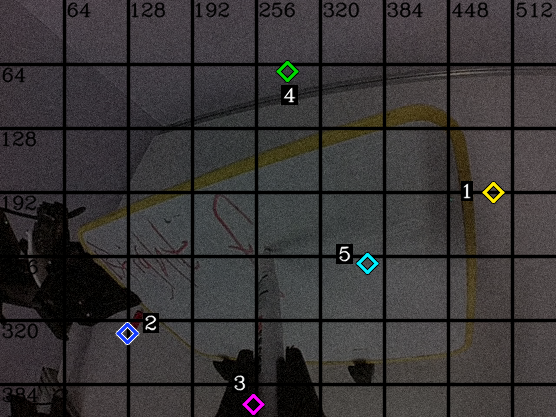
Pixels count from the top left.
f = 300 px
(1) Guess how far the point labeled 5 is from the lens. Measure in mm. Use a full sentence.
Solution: The depth of the point labeled 5 is 159 mm.
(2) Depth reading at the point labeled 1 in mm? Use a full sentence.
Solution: The point labeled 1 is at a depth of 257 mm.
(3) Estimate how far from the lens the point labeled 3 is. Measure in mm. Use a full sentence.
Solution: The range from the camera to the point labeled 3 is 66 mm.
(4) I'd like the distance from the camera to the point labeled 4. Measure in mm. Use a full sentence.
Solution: The camera sees the point labeled 4 at a depth of 507 mm.
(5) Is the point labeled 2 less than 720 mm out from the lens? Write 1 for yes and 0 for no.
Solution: 1
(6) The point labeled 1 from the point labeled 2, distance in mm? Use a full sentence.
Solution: Going straight from the point labeled 1 to the point labeled 2 covers 579 mm.
